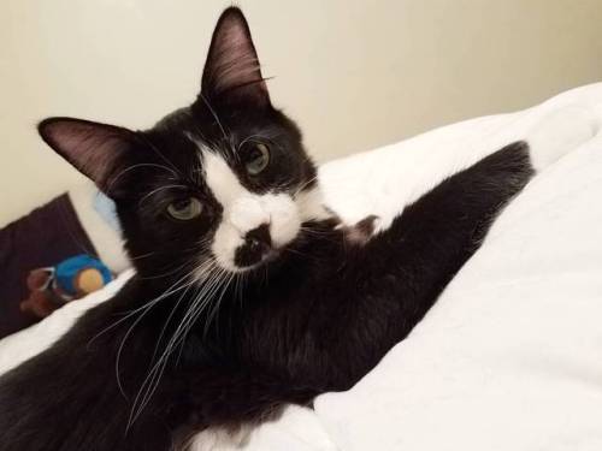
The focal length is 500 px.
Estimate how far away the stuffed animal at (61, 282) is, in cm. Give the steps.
Edges: (20, 308), (105, 264)
Physical size: about 10.4 cm
Apparent size = sqrt((105 - 20)^2 + (308 - 264)^2) = 96 px
Depth = focal length * physical size / apparent size = 500 * 10.4 / 96 = 54.2 cm
